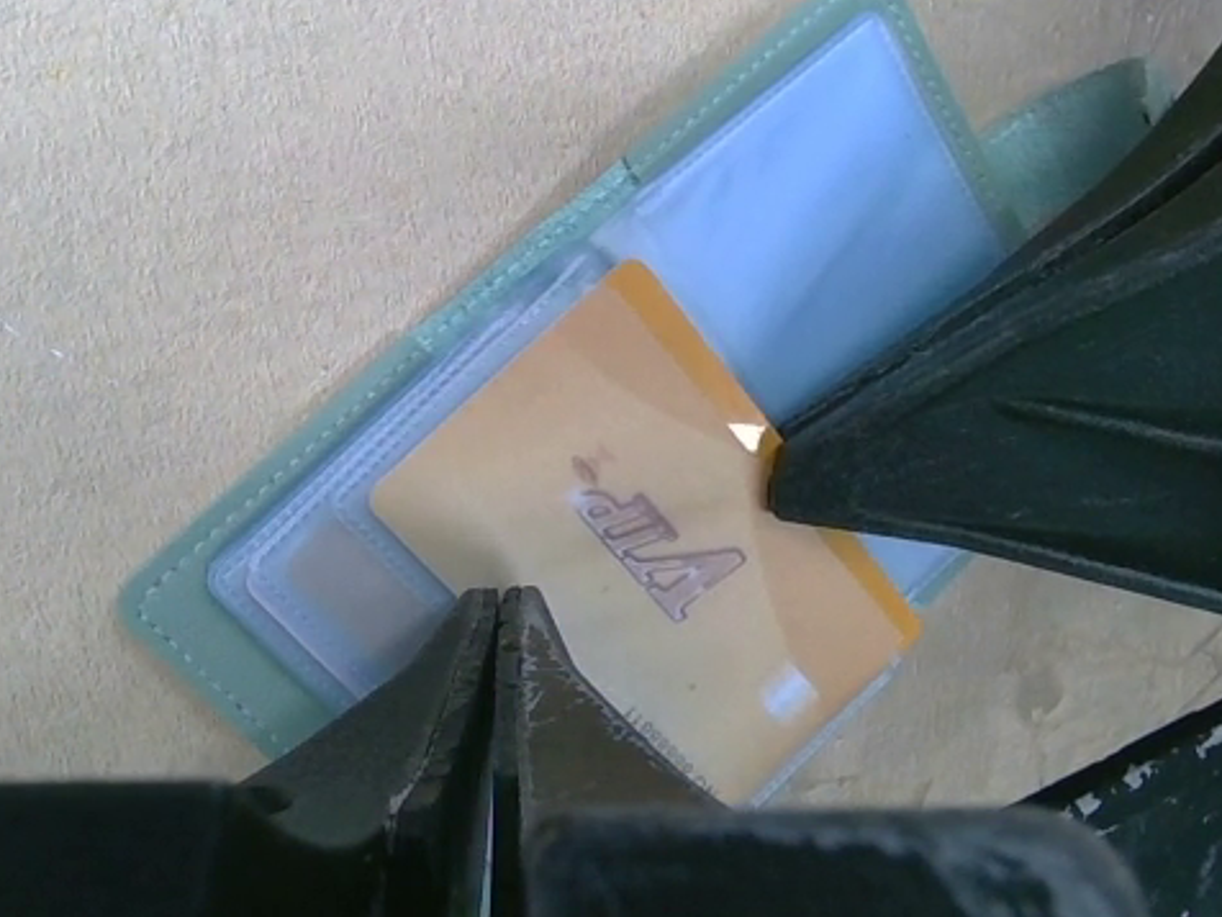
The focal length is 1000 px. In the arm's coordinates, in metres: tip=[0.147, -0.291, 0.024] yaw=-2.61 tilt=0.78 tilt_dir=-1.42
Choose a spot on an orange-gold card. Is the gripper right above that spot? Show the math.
Orange-gold card: at (599, 479)
Where the gripper would land: (469, 587)
Offset right in the image: about 0.021 m
Offset up in the image: about 0.018 m
Image right, in the arm's axes = (cos(yaw), sin(yaw)) = (cos(-2.61), sin(-2.61)) = (-0.862, -0.507)
Image up, in the arm's axes = (-sin(yaw), cos(yaw)) = (0.507, -0.862)
Move = offset right * image right + offset up * image up = 0.021 * (-0.862, -0.507) + 0.018 * (0.507, -0.862) = (-0.009, -0.026) m
New position = tip + move = (0.147, -0.291) + (-0.009, -0.026) = (0.138, -0.317) m
Distance to move = sqrt((-0.009)^2 + (-0.026)^2) = 0.028 m
Lined up (within 0.02 m)? 0.028 >= 0.02, so no
